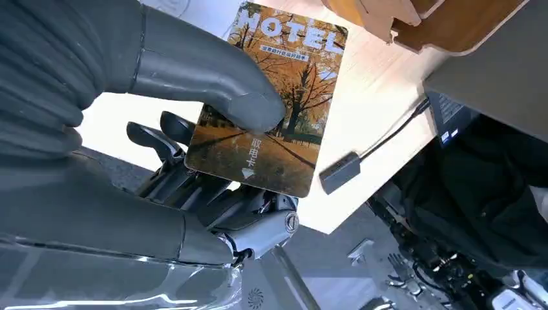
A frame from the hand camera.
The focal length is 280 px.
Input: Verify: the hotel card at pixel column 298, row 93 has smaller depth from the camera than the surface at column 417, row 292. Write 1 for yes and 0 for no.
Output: 1
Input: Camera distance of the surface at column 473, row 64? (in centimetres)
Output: 36 cm.
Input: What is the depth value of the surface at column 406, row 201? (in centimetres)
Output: 81 cm.
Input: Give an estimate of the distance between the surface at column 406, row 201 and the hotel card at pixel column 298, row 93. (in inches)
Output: 32 in.
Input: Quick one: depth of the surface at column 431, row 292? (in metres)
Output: 1.64 m.
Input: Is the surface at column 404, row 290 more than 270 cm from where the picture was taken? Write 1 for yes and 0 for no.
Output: 0
